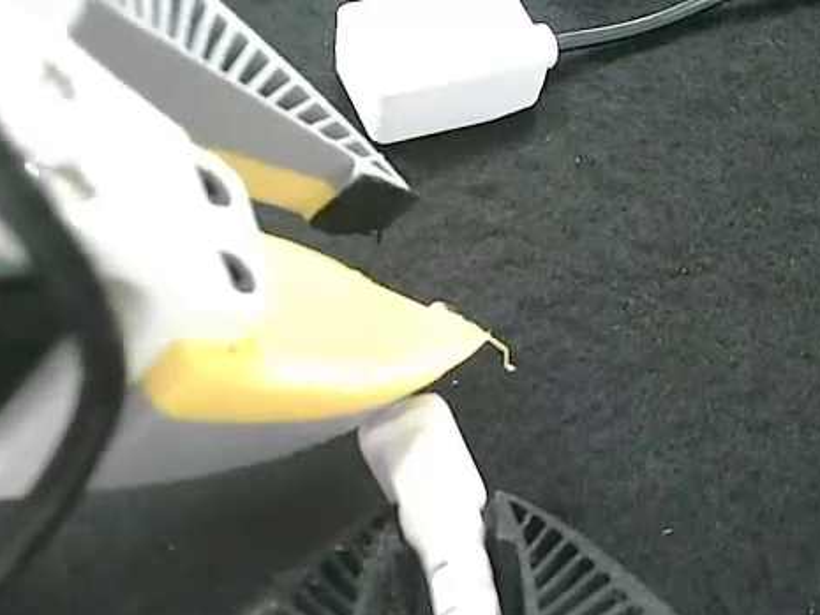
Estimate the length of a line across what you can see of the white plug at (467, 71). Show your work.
Real span ≈ 5.3 cm
Edges: (337, 71), (545, 71)
Span in pixels = 545 − 337 = 208 px
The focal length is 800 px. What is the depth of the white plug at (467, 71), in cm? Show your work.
Depth = focal length × real span / span in pixels = 800 × 5.3 / 208 = 20.4 cm
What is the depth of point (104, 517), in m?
0.163
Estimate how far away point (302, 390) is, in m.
0.085
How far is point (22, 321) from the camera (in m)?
0.064
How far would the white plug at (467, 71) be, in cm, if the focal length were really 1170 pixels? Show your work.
Depth = focal length × real span / span in pixels = 1170 × 5.3 / 208 = 29.8 cm
